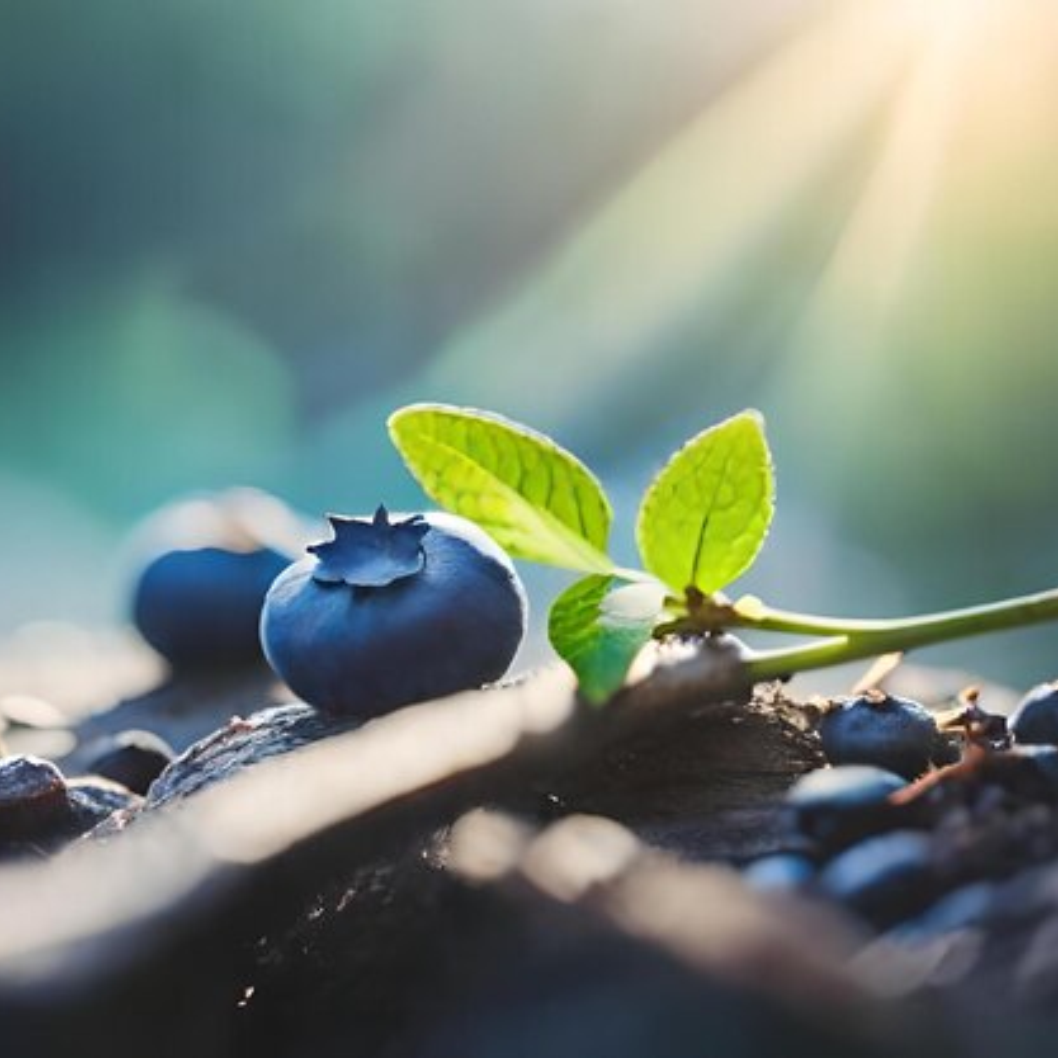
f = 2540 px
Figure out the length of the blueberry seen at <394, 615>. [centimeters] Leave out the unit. 1.5
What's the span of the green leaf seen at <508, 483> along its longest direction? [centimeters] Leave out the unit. 1.5
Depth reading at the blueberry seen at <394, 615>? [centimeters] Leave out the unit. 14.5
